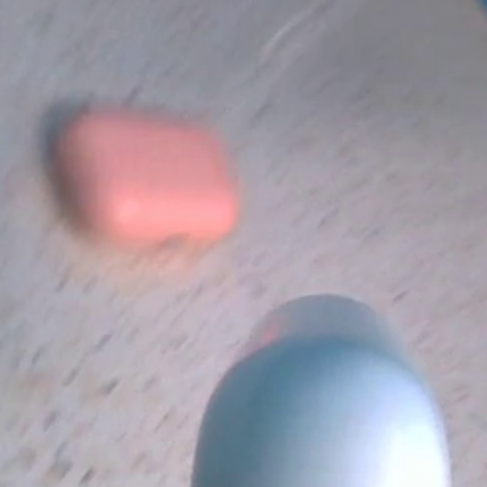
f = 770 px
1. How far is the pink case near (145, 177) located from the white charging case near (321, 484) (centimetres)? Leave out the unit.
18.7
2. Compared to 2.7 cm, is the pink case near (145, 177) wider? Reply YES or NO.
YES
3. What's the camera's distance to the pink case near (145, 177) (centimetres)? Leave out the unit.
23.0
